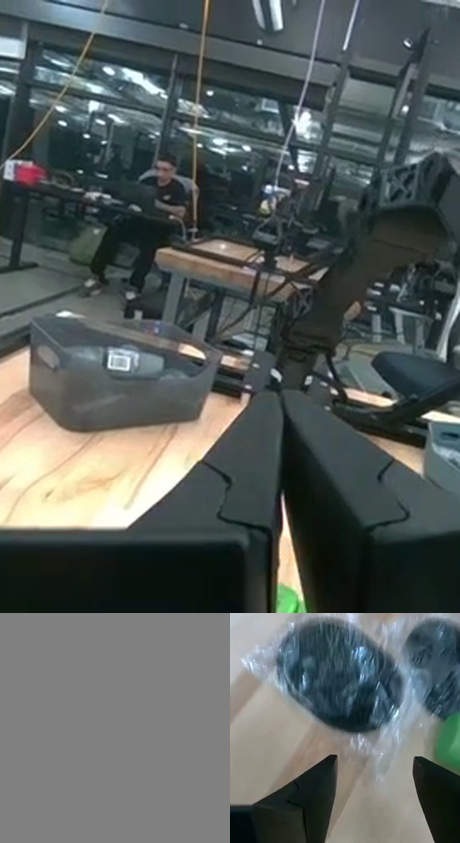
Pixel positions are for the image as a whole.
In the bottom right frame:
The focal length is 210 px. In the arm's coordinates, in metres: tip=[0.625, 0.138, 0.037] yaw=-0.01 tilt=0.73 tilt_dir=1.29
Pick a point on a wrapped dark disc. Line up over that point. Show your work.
Wrapped dark disc: at (337, 673)
Spot straight below the gripper: (356, 774)
Error right in the picture: about -0.019 m
Error up in the picture: about 0.066 m
Picture right, in the arm's axes = (cos(yaw), sin(yaw)) = (cos(-0.01), sin(-0.01)) = (1.000, -0.010)
Picture up, in the arm's axes = (-sin(yaw), cos(yaw)) = (0.010, 1.000)
Move = error right * picture right + error up * picture up = -0.019 * (1.000, -0.010) + 0.066 * (0.010, 1.000) = (-0.018, 0.066) m
New position = tip + move = (0.625, 0.138) + (-0.018, 0.066) = (0.607, 0.204) m
Length of the move = sqrt((-0.018)^2 + 0.066^2) = 0.068 m
Already lined up (within 0.02 m)? 0.068 >= 0.02, so no
